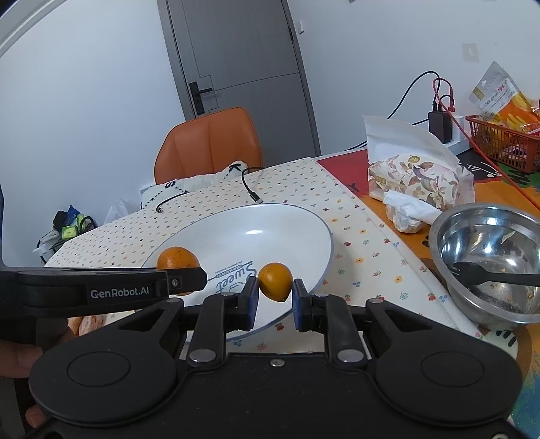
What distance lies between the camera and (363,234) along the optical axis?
280 mm

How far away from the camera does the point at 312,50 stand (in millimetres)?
1310

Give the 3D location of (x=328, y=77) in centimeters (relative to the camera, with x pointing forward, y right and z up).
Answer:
(128.4, 29.7, 85.0)

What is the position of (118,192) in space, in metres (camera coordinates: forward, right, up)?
(1.630, -1.210, 0.232)

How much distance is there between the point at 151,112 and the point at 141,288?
1.77 metres

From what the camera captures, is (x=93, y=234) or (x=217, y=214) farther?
(x=93, y=234)

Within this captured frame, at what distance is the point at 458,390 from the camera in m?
0.04

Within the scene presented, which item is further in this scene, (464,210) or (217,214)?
(217,214)

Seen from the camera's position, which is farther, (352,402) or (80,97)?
(80,97)

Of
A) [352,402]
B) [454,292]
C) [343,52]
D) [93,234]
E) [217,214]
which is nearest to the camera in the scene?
[352,402]

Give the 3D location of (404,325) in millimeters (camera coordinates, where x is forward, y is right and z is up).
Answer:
(73, 43, -35)

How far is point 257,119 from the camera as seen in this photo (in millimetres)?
1661

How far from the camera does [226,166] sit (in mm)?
954

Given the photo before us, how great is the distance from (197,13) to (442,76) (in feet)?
5.19

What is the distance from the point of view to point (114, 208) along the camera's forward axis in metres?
1.46

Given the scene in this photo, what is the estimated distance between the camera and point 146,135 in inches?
60.14

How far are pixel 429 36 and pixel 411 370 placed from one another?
88.6 centimetres

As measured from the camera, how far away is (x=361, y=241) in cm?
27.0

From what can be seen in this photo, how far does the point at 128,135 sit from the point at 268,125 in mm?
1014

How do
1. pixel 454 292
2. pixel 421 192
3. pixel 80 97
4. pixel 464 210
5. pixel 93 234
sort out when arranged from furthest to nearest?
pixel 80 97, pixel 93 234, pixel 421 192, pixel 464 210, pixel 454 292

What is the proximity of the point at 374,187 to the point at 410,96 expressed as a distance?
0.67m

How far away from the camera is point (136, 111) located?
1433mm

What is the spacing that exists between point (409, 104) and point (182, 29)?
1.51m
